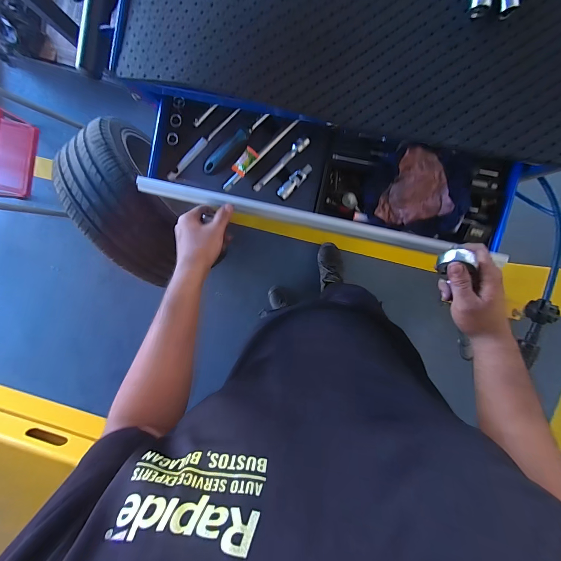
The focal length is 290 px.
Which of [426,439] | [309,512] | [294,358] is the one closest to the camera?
[309,512]

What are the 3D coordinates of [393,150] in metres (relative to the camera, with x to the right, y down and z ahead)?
(0.175, -0.204, 0.443)

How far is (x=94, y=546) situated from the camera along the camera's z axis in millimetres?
170

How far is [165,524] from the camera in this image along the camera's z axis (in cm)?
17.0

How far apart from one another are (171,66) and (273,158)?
0.636ft

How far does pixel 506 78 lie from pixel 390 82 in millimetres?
144

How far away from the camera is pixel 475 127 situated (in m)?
0.380

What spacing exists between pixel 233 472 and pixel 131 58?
527mm

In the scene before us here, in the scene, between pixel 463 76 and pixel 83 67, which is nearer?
pixel 463 76

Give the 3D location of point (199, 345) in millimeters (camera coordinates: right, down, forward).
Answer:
(-373, 294, 1346)

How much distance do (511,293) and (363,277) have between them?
0.607 m

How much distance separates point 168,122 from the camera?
1.595ft

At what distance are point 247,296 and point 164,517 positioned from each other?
1.226 m

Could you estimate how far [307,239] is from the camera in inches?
52.93

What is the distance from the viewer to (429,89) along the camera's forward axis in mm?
381

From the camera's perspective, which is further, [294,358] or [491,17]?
[491,17]

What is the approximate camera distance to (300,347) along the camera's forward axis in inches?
13.49

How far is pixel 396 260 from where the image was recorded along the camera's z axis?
1174 millimetres

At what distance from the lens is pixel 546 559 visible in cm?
17.1

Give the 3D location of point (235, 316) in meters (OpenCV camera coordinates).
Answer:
(-0.217, 0.164, 1.384)

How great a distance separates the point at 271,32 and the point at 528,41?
1.081 ft

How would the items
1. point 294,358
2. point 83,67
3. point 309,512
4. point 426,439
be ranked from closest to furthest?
point 309,512
point 426,439
point 294,358
point 83,67

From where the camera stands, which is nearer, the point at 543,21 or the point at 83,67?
the point at 543,21
